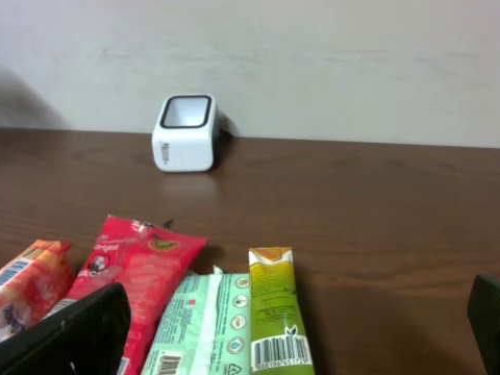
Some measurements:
1. How far past the fingertips, in the pointing direction, is the green packet at (280, 357)? I need it in inches. Return JSON.
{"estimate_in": 2.5}
2. Gripper vs the green packet at (280, 357) in the camera picture: move up or move down to point straight at it? Return JSON.
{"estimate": "down"}
3. Estimate how much forward motion is left before the fingertips draw even with the barcode at (19, 265). I need it in inches. Return JSON.
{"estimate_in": 5.8}
4. sideways offset the barcode at (19, 265) vs gripper
I need it in inches. Return JSON. Positive means right.
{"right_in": -8.8}
